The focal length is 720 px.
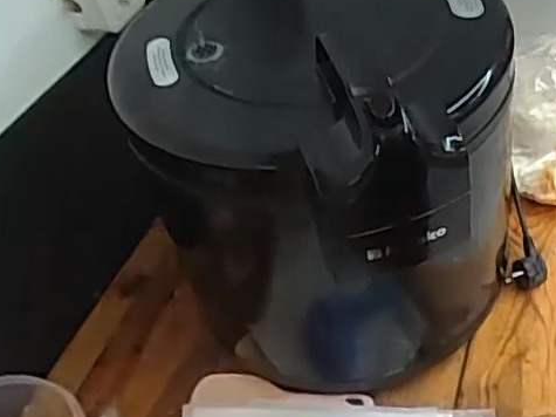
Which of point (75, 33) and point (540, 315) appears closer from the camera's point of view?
point (540, 315)

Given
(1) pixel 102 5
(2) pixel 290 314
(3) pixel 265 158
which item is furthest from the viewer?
(1) pixel 102 5

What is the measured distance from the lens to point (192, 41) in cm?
66.8

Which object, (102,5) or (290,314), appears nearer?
(290,314)

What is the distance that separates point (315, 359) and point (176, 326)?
184 millimetres

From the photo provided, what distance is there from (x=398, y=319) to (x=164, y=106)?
1.151 ft

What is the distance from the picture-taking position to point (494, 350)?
31.07 inches

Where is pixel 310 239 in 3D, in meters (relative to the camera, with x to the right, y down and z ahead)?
(0.039, 0.033, 0.798)

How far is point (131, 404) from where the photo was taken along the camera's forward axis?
83.7 centimetres

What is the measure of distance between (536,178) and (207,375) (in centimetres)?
45.7

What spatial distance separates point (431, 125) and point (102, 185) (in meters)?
0.471

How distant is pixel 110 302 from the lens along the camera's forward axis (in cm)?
96.1

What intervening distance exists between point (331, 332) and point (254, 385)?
0.101m

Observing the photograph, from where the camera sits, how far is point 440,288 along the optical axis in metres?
0.819

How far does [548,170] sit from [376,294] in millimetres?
287

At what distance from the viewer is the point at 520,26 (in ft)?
3.954

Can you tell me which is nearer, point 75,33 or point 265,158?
point 265,158

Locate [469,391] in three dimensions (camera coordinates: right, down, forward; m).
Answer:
(0.205, 0.195, 0.761)

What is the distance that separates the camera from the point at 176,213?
93.2 cm

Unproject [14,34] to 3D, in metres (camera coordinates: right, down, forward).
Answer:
(-0.269, -0.186, 0.830)

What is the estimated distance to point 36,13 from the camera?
2.800 ft

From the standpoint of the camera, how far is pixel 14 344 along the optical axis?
0.894 metres

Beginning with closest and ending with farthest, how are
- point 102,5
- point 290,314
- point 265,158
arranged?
point 265,158
point 290,314
point 102,5
